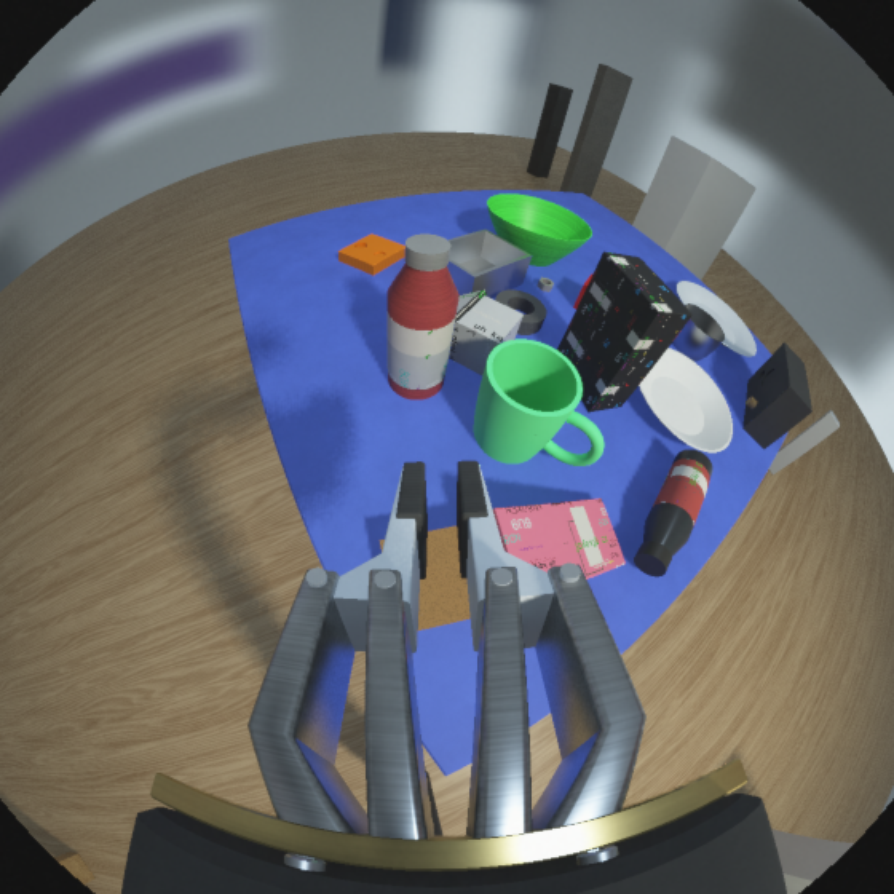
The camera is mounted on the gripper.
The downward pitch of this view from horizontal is 60 deg.
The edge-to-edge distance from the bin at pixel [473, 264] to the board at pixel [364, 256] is 5 cm.
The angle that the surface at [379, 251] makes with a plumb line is 87 deg.
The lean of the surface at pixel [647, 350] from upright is 0 deg.
